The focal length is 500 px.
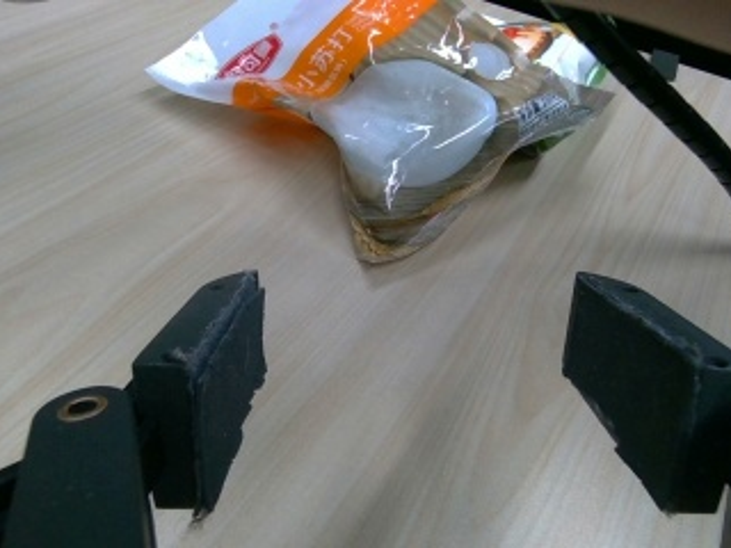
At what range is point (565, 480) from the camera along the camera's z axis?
6.47 inches

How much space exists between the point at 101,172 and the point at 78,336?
0.327ft

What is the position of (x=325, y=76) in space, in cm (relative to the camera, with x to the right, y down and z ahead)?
(-2.2, -10.8, 27.0)

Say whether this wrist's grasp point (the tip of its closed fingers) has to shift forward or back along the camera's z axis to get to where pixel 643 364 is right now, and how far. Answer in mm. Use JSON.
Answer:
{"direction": "back", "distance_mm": 35}

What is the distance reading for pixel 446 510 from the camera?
0.156 m

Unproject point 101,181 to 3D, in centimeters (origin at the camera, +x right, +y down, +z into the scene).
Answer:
(-12.9, -4.5, 24.4)

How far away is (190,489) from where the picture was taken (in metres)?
0.071

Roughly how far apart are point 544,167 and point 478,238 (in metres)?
0.075

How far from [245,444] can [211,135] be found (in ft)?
0.580

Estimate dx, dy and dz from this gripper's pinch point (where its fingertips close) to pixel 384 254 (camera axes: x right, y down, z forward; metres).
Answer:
(-0.003, -0.016, 0.106)

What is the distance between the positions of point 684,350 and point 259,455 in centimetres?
13.2

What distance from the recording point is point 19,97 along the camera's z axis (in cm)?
28.5

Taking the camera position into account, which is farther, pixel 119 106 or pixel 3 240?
pixel 119 106

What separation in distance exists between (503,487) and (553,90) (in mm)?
192

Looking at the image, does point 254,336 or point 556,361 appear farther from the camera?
point 556,361

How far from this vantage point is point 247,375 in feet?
0.300

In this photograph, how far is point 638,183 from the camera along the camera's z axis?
0.274 metres

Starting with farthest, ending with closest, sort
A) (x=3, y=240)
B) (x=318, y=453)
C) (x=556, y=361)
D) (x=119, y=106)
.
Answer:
(x=119, y=106) > (x=3, y=240) > (x=556, y=361) > (x=318, y=453)

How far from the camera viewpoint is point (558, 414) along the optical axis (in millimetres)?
180

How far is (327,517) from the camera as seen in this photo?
152 millimetres

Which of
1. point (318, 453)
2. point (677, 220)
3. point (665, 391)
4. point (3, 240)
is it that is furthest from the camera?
point (677, 220)

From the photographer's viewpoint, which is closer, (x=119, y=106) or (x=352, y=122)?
(x=352, y=122)

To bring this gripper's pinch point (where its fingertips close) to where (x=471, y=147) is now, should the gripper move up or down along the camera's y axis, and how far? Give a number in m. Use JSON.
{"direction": "up", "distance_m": 0.065}

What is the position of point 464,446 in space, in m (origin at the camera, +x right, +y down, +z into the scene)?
(0.034, 0.059, 0.170)

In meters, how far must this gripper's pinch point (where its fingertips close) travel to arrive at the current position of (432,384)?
0.080

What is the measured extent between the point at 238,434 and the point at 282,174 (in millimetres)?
190

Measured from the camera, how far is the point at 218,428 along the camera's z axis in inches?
2.98
